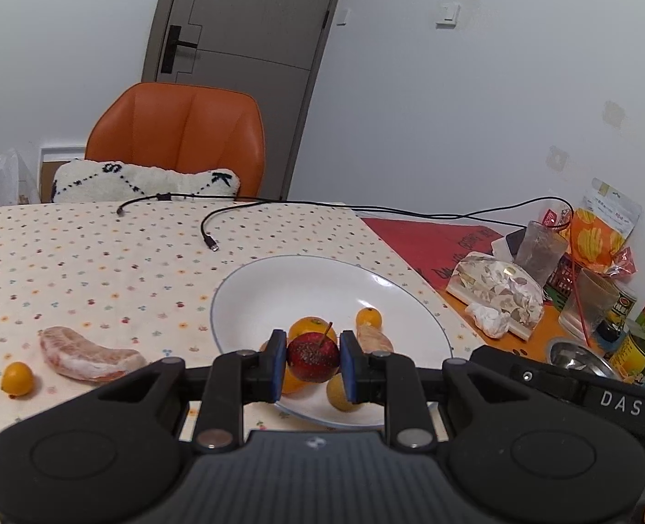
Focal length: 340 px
Prompt: Could you tell me how far apart pixel <120, 300> and the plate near <245, 300> really are?
[a] 120 mm
[b] 236 mm
[c] 61 mm
[d] 463 mm
Response: a

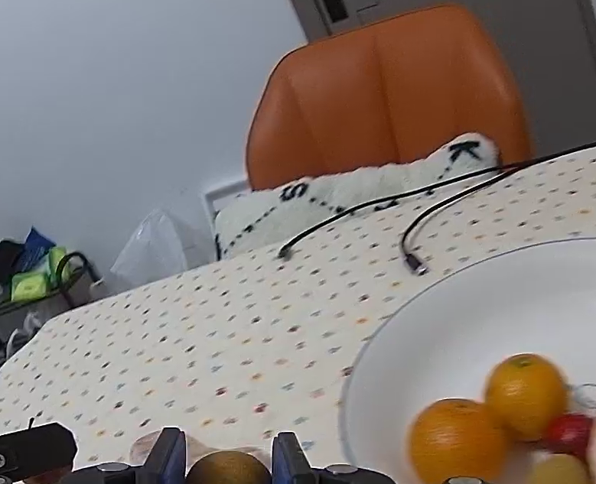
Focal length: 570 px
Prompt: Could you tell me how far apart the plate near <446, 306> and pixel <299, 217> really are?
[a] 559 mm
[b] 956 mm
Response: a

